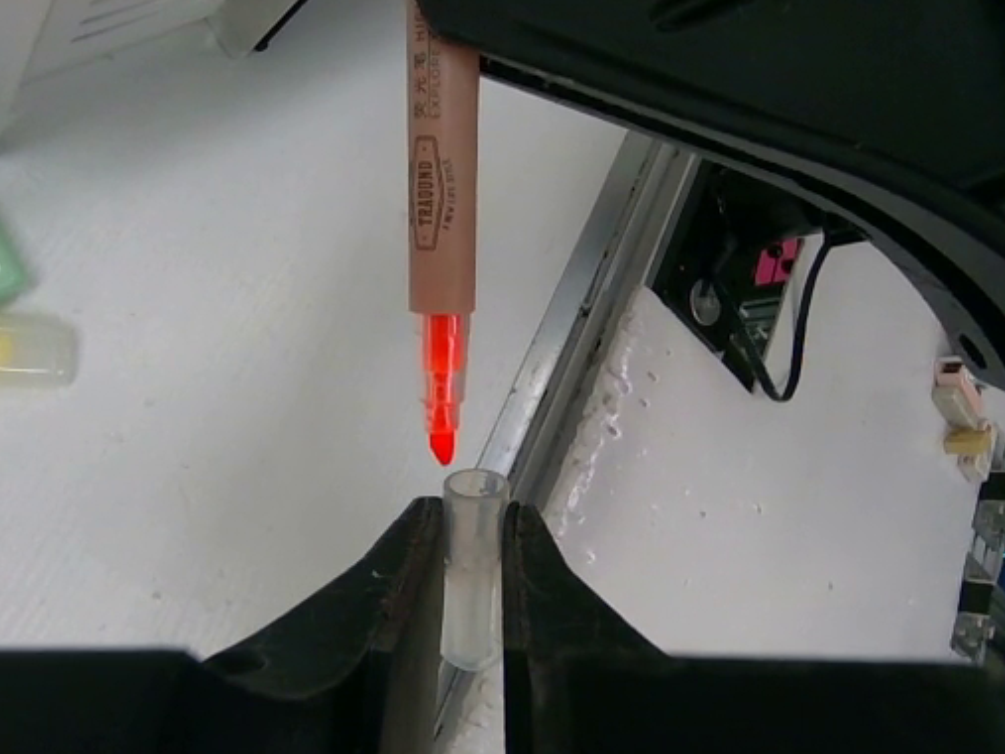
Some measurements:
How long is the marker at (443, 70) from one end to the other?
2.7 inches
